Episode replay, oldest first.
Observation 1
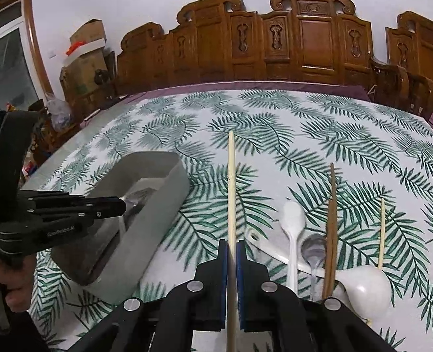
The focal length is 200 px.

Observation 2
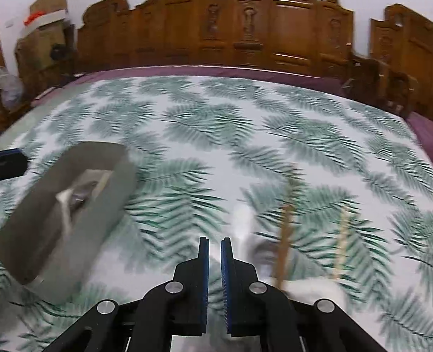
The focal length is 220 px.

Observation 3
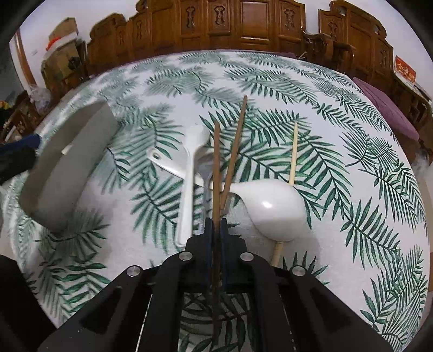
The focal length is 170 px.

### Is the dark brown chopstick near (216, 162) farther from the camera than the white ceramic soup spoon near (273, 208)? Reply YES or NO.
YES

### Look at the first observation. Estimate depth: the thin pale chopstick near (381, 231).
17.0 centimetres

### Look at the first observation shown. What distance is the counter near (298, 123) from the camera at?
39.9 centimetres

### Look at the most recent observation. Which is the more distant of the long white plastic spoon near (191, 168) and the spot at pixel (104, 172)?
the spot at pixel (104, 172)

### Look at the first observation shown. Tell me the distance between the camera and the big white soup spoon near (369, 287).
11.9 centimetres

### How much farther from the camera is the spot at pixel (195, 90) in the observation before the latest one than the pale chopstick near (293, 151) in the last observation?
37.8 centimetres

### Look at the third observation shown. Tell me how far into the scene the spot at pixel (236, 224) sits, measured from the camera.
13.8 centimetres

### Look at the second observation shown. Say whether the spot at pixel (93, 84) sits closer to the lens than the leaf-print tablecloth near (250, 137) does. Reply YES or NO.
NO

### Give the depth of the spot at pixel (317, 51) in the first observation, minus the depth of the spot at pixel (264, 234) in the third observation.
80.9 centimetres

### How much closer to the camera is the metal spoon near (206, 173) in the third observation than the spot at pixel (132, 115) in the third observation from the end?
53.1 centimetres

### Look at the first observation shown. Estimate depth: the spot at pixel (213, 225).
23.6 centimetres

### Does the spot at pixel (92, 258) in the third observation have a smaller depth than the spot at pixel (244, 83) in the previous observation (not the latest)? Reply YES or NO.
YES

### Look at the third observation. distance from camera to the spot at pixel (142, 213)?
15.0 centimetres

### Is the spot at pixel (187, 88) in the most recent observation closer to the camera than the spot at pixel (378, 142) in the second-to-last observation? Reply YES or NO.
YES

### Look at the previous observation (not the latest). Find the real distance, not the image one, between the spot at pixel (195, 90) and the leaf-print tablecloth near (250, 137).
27.0 centimetres

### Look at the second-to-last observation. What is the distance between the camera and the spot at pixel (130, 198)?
26.8 centimetres

